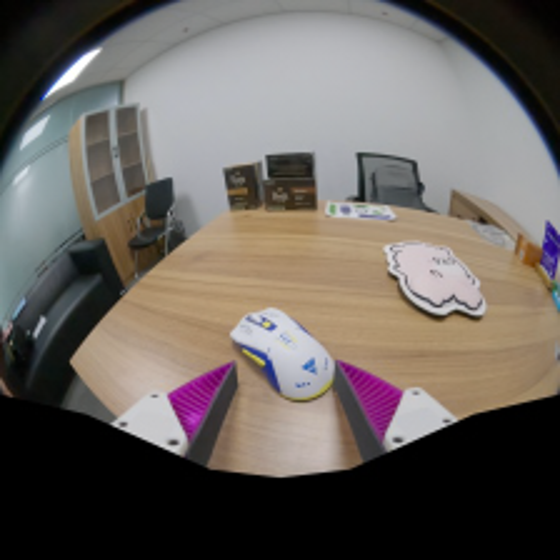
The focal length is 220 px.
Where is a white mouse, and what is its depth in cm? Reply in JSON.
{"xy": [293, 361], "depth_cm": 18.3}
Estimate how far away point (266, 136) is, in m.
1.53
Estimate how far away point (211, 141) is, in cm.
164.9
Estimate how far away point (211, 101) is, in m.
1.40
